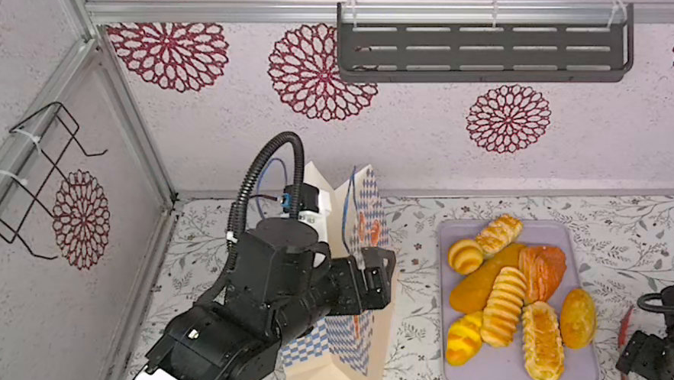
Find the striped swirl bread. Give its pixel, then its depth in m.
(499, 323), 0.972 m
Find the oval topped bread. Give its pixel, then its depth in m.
(543, 349), 0.950 m
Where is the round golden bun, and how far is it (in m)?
(578, 312), 0.989 m
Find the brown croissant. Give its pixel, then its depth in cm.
(544, 267), 103.4 cm
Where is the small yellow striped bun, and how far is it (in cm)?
(465, 336), 97.7 cm
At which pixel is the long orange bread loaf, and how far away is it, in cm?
(471, 295), 102.2 cm
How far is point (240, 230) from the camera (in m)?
0.492
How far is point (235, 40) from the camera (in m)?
1.007
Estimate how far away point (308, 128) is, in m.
1.151
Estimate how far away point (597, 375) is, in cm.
96.0
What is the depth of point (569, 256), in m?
1.125
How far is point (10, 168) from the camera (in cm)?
75.2
